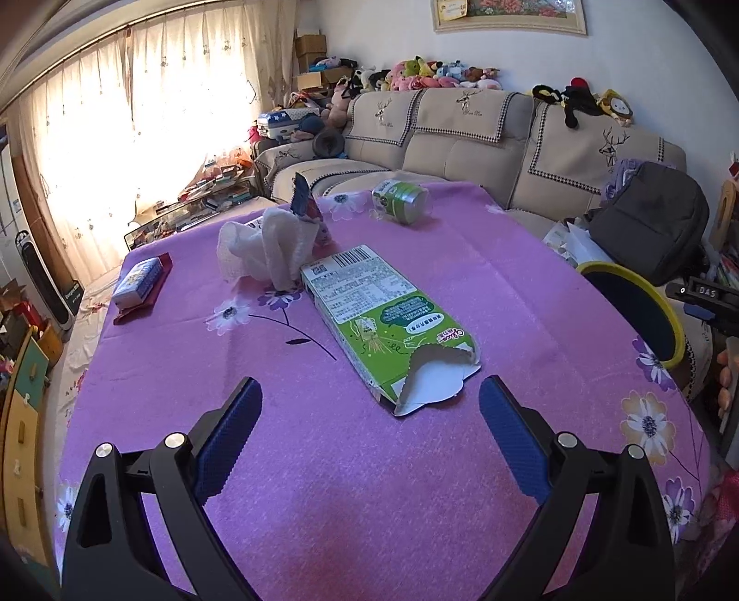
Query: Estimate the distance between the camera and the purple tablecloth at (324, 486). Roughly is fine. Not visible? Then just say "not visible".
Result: The depth is 14 cm.
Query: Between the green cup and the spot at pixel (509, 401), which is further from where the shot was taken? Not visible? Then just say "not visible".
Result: The green cup, by depth.
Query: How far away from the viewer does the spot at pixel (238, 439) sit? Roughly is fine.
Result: The spot at pixel (238, 439) sits about 9 cm away.
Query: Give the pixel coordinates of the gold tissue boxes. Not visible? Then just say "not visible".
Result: not visible
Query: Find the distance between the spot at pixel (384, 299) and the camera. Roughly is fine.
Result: Close to 23 cm.
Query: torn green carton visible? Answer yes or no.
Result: Yes
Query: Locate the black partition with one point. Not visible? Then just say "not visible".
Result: not visible
